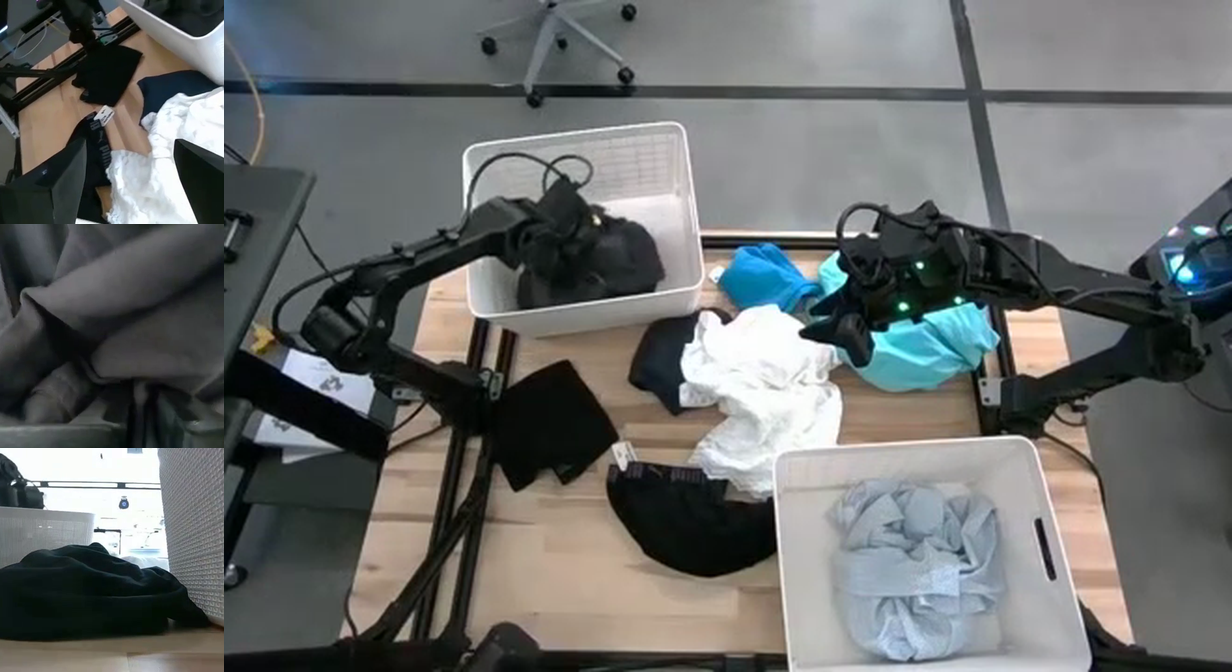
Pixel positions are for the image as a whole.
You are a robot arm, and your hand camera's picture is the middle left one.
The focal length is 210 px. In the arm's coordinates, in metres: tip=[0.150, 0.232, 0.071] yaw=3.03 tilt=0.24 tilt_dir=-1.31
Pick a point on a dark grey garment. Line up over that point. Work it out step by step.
Dark grey garment: at (139, 310)
Going straight down, the gripper lands at: (141, 382)
Offset right in the image ≈ -0.001 m
Offset up in the image ≈ 0.036 m
Image right, in the arm's axes = (cos(yaw), sin(yaw)) = (cos(3.03), sin(3.03)) = (-0.994, 0.111)
Image up, in the arm's axes = (-sin(yaw), cos(yaw)) = (-0.111, -0.994)
Move = offset right × image right + offset up × image up = -0.001 × (-0.994, 0.111) + 0.036 × (-0.111, -0.994) = (-0.003, -0.036) m
New position = tip + move = (0.150, 0.232) + (-0.003, -0.036) = (0.147, 0.196) m
Length of the move = √((-0.003)² + (-0.036)²) = 0.036 m
Already lined up (within 0.02 m)? 0.036 ≥ 0.02, so no
